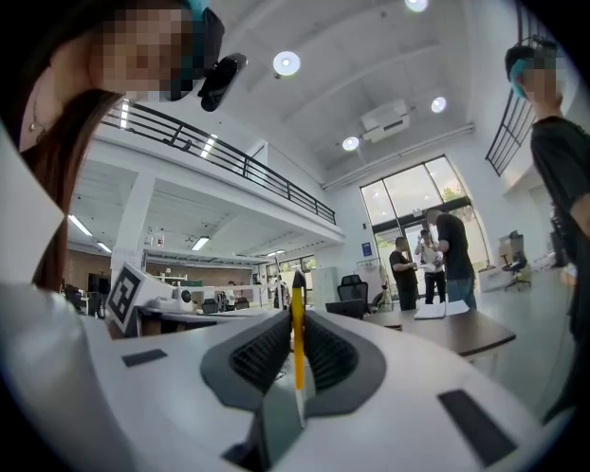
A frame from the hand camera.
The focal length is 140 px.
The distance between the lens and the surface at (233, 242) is 4.26 meters.
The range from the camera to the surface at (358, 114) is 3.51 meters.
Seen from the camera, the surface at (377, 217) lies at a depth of 4.51 meters.
